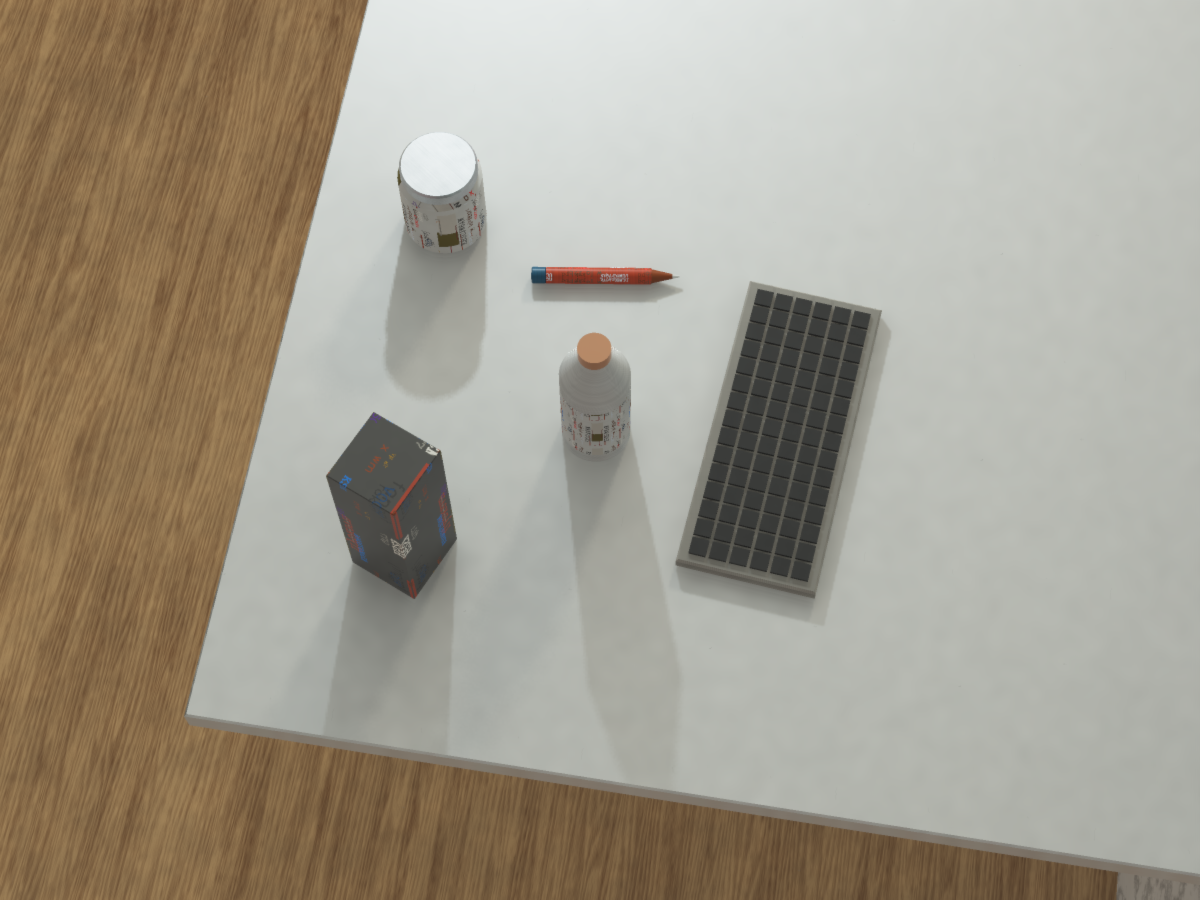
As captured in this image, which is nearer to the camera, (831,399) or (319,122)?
(831,399)

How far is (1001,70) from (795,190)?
0.26 m

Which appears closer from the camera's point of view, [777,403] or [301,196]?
[777,403]

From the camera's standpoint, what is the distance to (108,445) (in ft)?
9.53

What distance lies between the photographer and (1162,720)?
1851 mm

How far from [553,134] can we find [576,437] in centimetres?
36.1

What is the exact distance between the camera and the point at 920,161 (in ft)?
6.88

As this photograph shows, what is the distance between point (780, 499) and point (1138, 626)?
34.1 centimetres

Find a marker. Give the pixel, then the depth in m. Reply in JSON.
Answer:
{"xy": [598, 275], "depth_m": 2.027}

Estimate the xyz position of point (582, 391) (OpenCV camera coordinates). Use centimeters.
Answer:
(-1.5, -5.2, 184.8)

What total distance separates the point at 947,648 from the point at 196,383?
140.6 cm

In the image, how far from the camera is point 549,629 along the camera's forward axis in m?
1.89

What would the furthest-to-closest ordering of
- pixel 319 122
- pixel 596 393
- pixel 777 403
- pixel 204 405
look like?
pixel 319 122 > pixel 204 405 > pixel 777 403 > pixel 596 393

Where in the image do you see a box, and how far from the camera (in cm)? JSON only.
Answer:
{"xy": [393, 504], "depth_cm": 173.1}

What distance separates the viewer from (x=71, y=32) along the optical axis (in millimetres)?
3197

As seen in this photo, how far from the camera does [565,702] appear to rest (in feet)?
6.11

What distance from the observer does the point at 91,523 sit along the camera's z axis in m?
2.86

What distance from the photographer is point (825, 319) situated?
2.00m

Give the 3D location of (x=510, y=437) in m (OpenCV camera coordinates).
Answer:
(-0.084, -0.012, 1.972)
